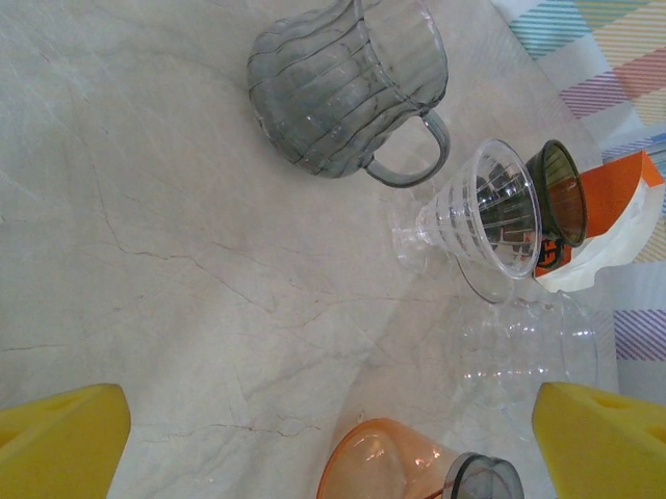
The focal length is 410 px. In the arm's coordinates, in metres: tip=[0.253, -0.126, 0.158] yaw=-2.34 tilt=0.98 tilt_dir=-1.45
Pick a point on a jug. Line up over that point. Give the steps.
Jug: pixel (340, 73)
Spot straight below the gripper: (128, 379)
Gap right in the picture ≈ 0.066 m
Gap up in the picture ≈ 0.156 m
Picture right, in the arm's axes = (cos(yaw), sin(yaw)) = (cos(-2.34), sin(-2.34)) = (-0.696, -0.718)
Picture up, in the arm's axes = (-sin(yaw), cos(yaw)) = (0.718, -0.696)
Move = gap right × picture right + gap up × picture up = 0.066 × (-0.696, -0.718) + 0.156 × (0.718, -0.696) = (0.066, -0.156) m
Goal = tip + move = (0.253, -0.126) + (0.066, -0.156) = (0.319, -0.282) m
Length of the move = √(0.066² + (-0.156)²) = 0.169 m
Lined up before moving (within 0.02 m)? 0.169 ≥ 0.02, so no
